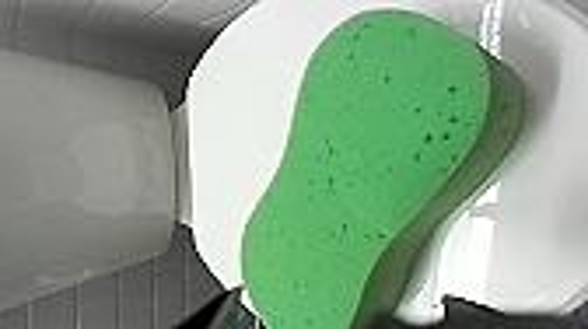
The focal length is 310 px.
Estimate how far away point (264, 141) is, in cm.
32.7
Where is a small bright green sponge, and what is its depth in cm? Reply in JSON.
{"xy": [390, 120], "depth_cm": 16.5}
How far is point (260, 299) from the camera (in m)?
0.23
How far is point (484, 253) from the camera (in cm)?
18.3
